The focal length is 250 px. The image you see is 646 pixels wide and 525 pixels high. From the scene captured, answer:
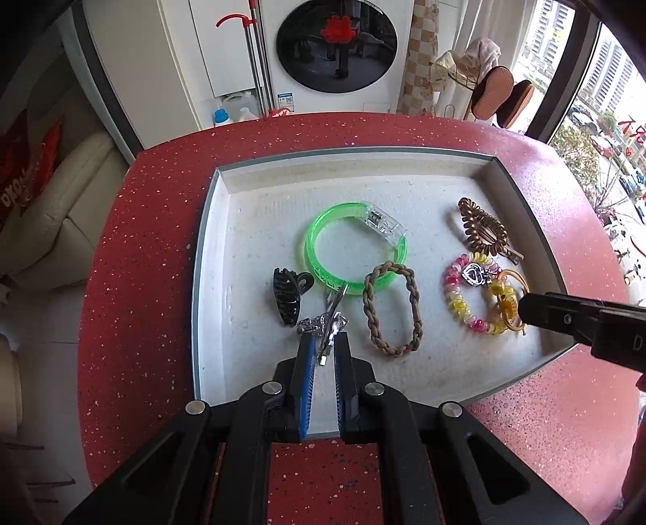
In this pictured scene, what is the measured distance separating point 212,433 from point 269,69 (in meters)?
1.147

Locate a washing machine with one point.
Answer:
[335, 53]

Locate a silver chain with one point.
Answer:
(323,325)

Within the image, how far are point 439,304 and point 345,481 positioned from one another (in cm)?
14.3

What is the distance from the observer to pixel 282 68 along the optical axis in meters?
0.747

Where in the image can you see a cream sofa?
(61, 210)

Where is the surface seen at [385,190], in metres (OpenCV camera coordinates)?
(0.055, -0.079, 0.215)

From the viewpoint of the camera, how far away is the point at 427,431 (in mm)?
63

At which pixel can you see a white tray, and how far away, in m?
[226,259], 0.188 m

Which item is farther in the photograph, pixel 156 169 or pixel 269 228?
pixel 156 169

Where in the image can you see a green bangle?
(319, 242)

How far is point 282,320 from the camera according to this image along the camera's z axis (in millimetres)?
168

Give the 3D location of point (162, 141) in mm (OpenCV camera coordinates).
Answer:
(-619, -507, 691)

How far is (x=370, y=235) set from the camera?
0.193 metres

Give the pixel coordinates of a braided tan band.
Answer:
(394, 309)

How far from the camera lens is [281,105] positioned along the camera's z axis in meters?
0.925

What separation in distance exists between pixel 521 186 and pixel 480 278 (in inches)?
7.27

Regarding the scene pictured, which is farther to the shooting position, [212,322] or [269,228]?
[269,228]

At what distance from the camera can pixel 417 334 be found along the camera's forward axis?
0.153 metres

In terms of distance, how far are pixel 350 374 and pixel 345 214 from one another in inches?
5.42

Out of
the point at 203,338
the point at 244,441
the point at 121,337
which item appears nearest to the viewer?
the point at 244,441

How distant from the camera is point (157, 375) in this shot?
153 mm

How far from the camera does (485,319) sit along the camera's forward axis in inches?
6.38
